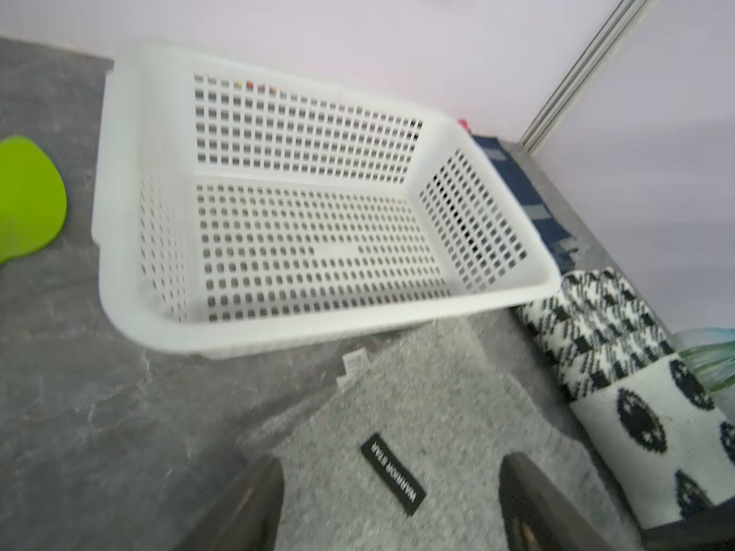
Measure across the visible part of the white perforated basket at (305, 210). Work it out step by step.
Actual span: about 34.9 cm
Edges: (95, 190), (541, 242)
Span in pixels = sqrt((541 - 95)^2 + (242 - 190)^2) = 449 px
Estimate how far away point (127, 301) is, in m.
0.15
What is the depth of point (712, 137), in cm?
55.0
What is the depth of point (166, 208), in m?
0.24
